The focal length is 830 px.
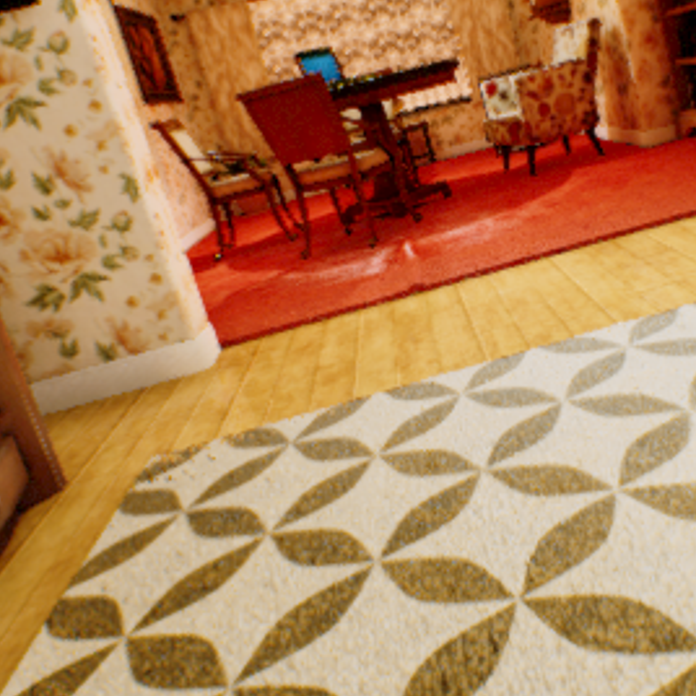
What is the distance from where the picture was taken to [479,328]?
3477mm

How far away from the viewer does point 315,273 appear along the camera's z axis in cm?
560

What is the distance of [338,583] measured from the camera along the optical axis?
1954 mm

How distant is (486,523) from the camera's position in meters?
1.96

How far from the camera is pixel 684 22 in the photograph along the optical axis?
20.8 feet

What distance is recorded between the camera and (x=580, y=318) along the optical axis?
3.20 m

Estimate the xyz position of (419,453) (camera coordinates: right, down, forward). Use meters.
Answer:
(0.22, 0.29, 2.42)

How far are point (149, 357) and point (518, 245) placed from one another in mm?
2045

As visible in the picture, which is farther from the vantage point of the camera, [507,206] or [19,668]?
[507,206]

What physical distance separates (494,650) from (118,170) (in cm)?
300

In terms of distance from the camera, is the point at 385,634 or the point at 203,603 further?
the point at 203,603

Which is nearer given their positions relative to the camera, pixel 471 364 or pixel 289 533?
pixel 289 533

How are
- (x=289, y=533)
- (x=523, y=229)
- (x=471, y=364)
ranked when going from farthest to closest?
(x=523, y=229) > (x=471, y=364) > (x=289, y=533)

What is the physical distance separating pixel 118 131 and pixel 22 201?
1.76 feet

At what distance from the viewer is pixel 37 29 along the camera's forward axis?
374 cm

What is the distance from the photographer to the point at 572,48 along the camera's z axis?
6.94 metres

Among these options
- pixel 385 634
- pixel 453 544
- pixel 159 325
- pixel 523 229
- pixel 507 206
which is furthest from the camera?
pixel 507 206

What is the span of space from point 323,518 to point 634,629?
99 cm

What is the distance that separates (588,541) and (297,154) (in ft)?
14.7

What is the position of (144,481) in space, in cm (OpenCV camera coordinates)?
(-64, 42, 298)

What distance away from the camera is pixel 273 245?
7.42 meters

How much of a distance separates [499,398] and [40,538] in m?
1.48

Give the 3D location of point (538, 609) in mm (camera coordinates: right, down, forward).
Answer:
(373, 486, 1593)
